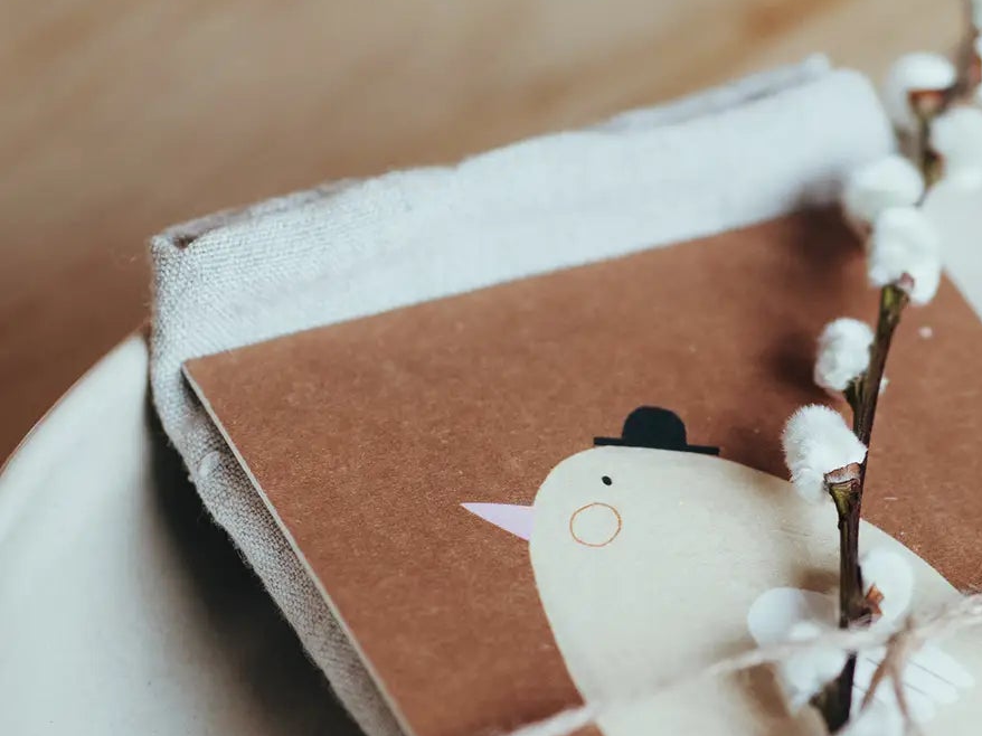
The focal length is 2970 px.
Q1. Which one is closer to the lens, the white twine string at column 904, row 645 or the beige fabric cloth at column 478, row 248, in this image?
A1. the white twine string

Q2. Please give distance of the beige fabric cloth at column 478, row 248 from the pussy willow branch at column 849, row 572.
A2. 8.2 cm

Q3. The pussy willow branch at column 849, row 572 — depth?
A3. 40.2 cm

